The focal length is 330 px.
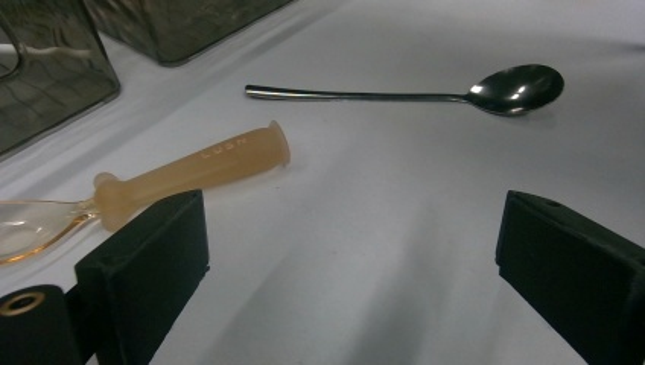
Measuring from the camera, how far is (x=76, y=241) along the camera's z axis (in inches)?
5.06

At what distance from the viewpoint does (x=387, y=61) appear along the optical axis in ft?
0.743

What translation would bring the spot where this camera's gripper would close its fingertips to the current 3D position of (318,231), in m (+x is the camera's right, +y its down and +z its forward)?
(-0.011, 0.014, 0.028)

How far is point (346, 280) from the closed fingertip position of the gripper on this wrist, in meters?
0.035

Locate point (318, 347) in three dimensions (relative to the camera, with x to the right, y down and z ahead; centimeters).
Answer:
(-0.1, 5.7, 11.4)

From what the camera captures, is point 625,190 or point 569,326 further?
point 625,190

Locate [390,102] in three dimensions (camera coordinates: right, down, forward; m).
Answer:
(0.041, -0.048, 0.200)

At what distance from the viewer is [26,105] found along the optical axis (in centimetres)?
14.5

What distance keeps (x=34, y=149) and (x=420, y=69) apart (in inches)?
8.79

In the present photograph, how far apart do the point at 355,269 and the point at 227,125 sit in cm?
10.0

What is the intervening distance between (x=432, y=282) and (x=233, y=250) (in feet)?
0.267

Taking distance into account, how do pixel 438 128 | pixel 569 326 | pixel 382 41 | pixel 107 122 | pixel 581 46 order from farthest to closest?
pixel 581 46
pixel 382 41
pixel 438 128
pixel 107 122
pixel 569 326

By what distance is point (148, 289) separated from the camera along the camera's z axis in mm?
65

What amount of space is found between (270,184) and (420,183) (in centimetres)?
7.4

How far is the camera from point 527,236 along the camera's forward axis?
0.256ft

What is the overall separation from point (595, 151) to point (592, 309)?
0.172m

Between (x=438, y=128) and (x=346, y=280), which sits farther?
(x=438, y=128)

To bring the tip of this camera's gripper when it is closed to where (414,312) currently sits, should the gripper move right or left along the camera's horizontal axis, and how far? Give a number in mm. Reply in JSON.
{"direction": "right", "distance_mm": 25}

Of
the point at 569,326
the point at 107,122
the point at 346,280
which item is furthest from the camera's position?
the point at 107,122

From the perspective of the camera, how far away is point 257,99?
0.621ft

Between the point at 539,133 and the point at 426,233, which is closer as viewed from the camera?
the point at 426,233

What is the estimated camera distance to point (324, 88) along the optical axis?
20.1 cm

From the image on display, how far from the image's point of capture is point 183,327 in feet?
0.373

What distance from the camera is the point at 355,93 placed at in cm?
19.7

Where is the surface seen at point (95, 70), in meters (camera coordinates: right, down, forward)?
(-0.113, -0.056, 0.163)

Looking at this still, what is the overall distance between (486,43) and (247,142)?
0.215 meters

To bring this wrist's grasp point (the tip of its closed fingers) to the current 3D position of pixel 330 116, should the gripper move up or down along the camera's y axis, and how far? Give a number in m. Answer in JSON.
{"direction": "up", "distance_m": 0.045}
